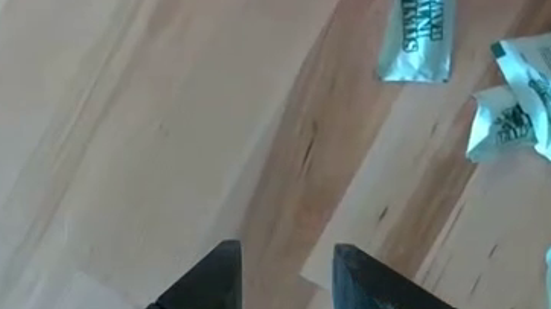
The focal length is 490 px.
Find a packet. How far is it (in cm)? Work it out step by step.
Position in the image: (416, 49)
Opposite edges: (392, 10), (455, 11)
Size in the image = sqrt((455 - 392)**2 + (11 - 10)**2) = 63 px
Real size ~ 2.6 cm
Depth = focal length * real size / size in the image = 490 * 2.6 / 63 = 20.2 cm
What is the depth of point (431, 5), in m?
0.209
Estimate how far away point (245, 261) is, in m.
0.219
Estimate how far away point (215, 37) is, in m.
0.223
